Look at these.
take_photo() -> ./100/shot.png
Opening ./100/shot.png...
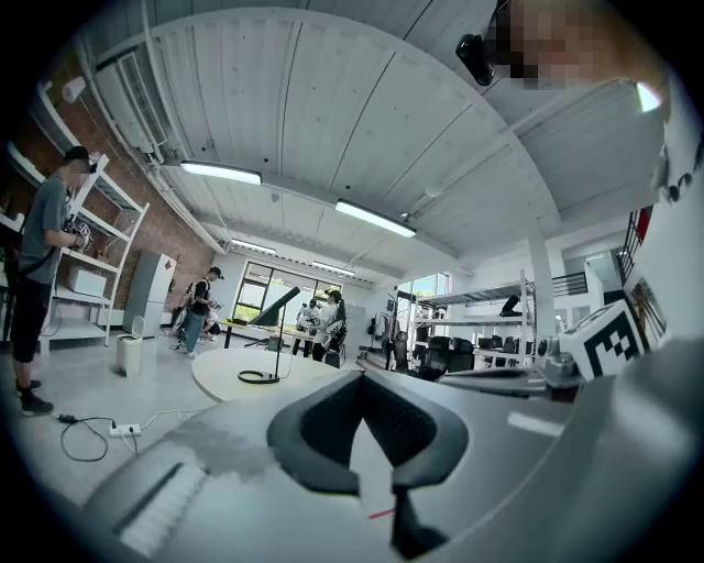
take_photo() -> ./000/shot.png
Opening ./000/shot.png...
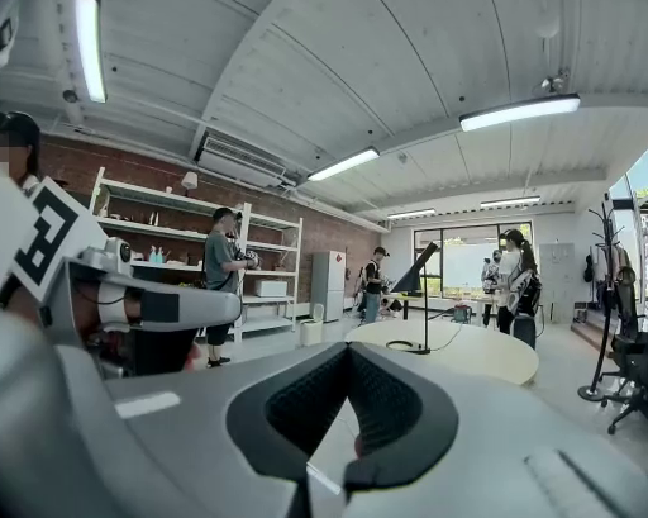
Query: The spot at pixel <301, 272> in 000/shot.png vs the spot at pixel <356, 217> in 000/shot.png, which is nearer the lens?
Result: the spot at pixel <301, 272> in 000/shot.png
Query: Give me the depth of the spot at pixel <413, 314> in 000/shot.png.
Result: 4.28 metres
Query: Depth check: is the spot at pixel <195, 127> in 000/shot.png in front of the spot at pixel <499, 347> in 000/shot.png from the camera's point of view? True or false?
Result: false
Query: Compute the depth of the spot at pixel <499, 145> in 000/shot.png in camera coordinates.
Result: 1.56 metres
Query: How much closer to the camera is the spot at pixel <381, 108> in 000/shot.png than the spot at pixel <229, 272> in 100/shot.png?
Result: 2.78 metres
